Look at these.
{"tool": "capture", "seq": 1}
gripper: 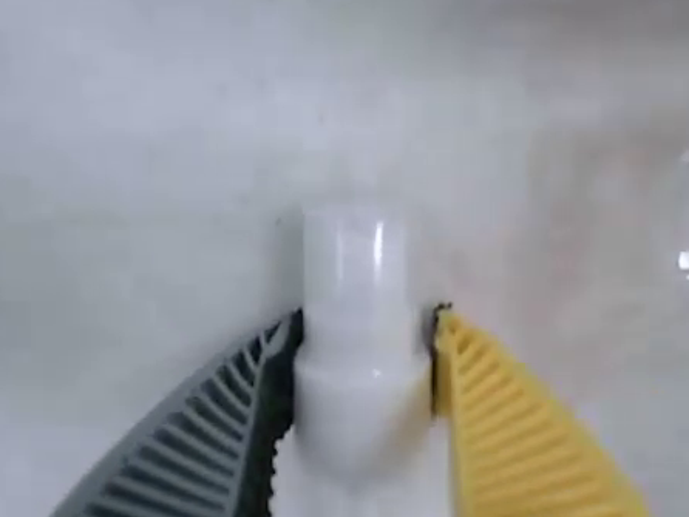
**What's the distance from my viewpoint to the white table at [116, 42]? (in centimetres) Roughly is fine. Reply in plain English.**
By my estimate, the white table at [116, 42] is 12cm from the camera.

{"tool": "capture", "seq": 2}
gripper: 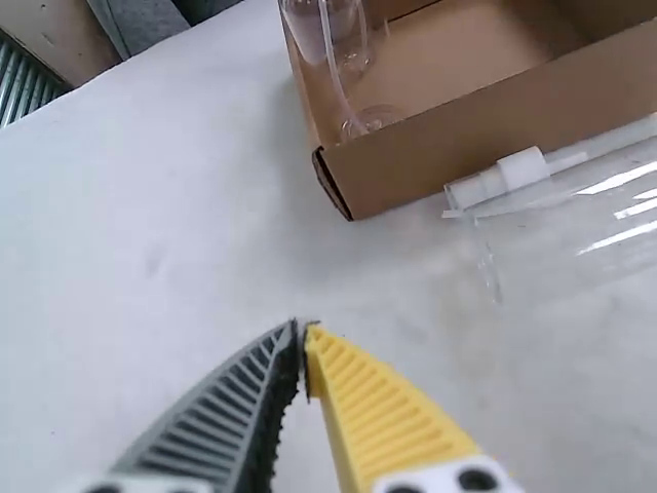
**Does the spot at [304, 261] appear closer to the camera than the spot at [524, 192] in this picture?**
no

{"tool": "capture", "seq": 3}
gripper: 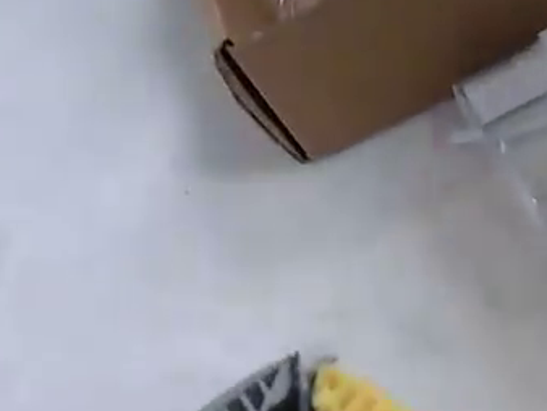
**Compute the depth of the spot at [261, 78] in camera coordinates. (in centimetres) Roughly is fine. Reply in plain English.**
The depth at the spot at [261, 78] is 22cm.

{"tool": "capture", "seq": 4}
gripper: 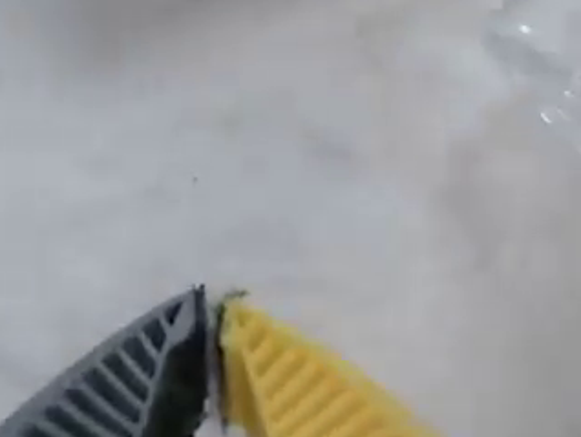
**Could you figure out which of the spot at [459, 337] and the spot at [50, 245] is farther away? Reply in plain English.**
Between the spot at [459, 337] and the spot at [50, 245], the object deeper in the scene is the spot at [50, 245].

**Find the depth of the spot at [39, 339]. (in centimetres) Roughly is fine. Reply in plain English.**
The z-distance from the camera to the spot at [39, 339] is 18cm.

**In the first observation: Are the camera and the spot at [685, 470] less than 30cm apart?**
yes

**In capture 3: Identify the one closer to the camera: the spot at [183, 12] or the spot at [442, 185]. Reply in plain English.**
The nearer to the camera, of the spot at [183, 12] and the spot at [442, 185], is the spot at [442, 185].

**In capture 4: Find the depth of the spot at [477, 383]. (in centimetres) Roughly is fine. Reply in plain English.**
In camera coordinates, the spot at [477, 383] has a depth of 15cm.

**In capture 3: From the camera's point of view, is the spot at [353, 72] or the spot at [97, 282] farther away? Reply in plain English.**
Depth comparison of the spot at [97, 282] and the spot at [353, 72]: the farther is the spot at [97, 282].

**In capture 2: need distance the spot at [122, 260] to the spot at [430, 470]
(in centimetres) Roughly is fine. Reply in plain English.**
The direct distance between the spot at [122, 260] and the spot at [430, 470] works out to 29cm.

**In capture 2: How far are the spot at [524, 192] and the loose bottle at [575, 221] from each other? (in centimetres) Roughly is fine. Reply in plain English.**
distance from the spot at [524, 192] to the loose bottle at [575, 221] is roughly 3cm

